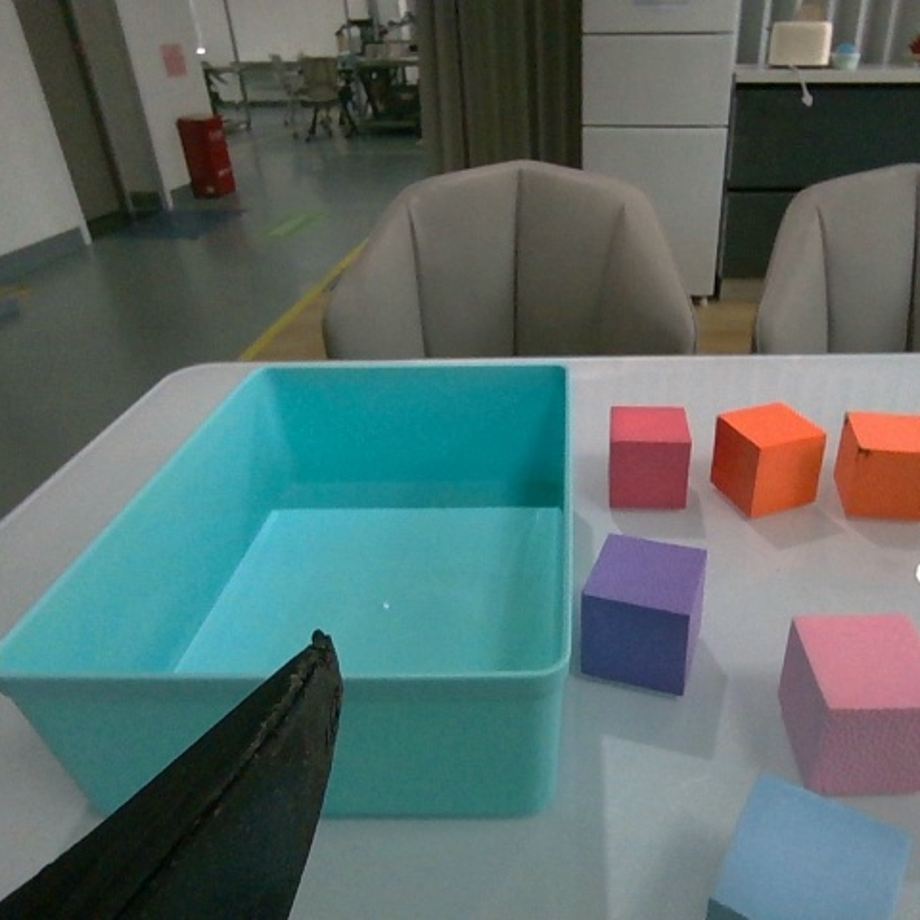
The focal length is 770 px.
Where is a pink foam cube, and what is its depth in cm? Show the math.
Position in the image: (871, 708)
Edges: (867, 616), (867, 794)
Apparent size = 794 − 616 = 178 px
Actual size ≈ 8.4 cm
Depth = focal length × actual size / apparent size = 770 × 8.4 / 178 = 36.3 cm
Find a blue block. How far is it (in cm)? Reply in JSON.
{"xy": [805, 857], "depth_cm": 27.7}
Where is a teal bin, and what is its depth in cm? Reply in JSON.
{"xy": [380, 508], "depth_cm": 58.6}
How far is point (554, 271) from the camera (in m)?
0.995
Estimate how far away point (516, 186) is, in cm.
99.5
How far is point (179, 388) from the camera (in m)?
0.792
